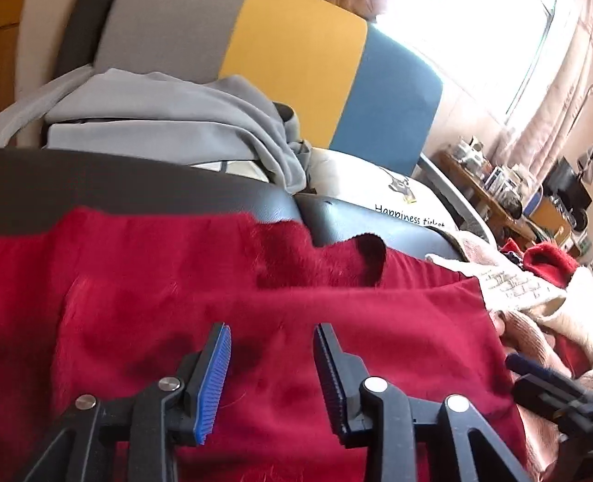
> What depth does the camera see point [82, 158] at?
24.6 cm
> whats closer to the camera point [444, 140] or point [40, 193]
point [40, 193]
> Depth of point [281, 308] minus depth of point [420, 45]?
-82.1 cm
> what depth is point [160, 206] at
24.4 cm
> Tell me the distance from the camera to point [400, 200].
71.3 cm
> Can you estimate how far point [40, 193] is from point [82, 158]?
7.4 cm
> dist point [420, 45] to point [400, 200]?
87.9 cm
